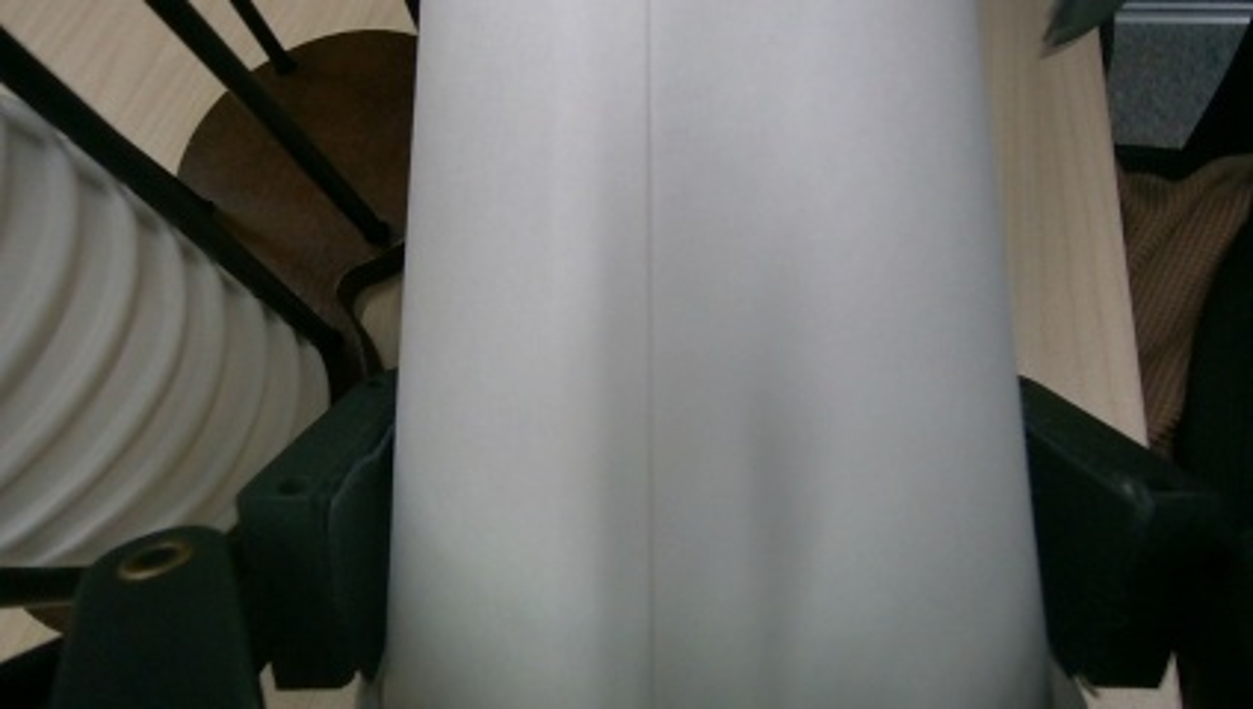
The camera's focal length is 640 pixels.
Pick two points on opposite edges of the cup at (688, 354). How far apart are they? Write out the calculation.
Physical size ≈ 6.0 cm
Edge pixels: (403, 354), (1012, 354)
Size in the image = 1012 - 403 = 609 px
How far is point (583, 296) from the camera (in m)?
0.056
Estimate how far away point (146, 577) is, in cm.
5.4
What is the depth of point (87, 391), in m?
0.105
